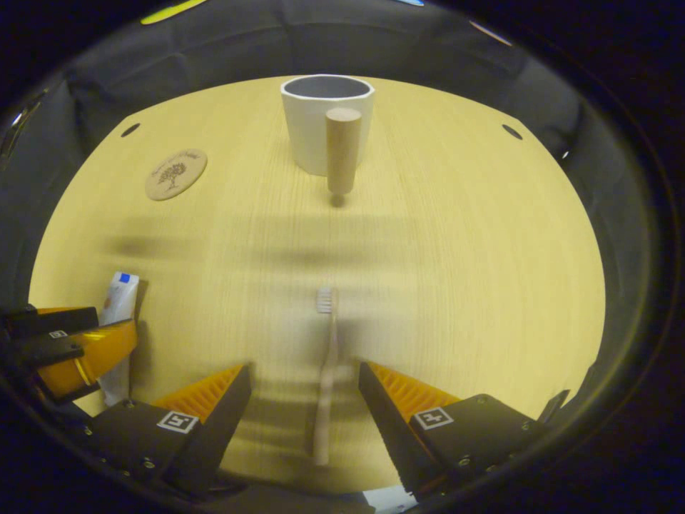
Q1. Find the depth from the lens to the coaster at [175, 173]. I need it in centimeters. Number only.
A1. 20.4

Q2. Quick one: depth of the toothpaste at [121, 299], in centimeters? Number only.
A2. 12.4

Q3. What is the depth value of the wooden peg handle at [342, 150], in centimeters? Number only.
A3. 13.7

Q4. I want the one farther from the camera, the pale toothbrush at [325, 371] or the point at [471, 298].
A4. point at [471, 298]

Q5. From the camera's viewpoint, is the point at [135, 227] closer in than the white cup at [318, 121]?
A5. No.

